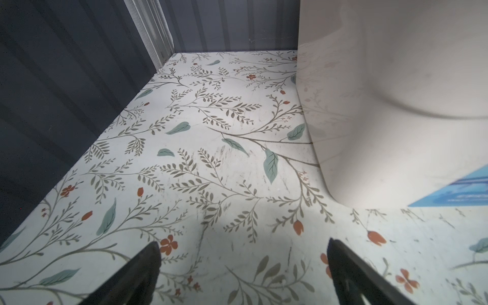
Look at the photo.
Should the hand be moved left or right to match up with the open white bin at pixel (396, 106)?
Easy: right.
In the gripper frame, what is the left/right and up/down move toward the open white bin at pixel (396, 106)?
The gripper should go 0.062 m to the right and 0.073 m up.
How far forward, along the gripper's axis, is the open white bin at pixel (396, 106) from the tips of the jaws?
Still 0.007 m.
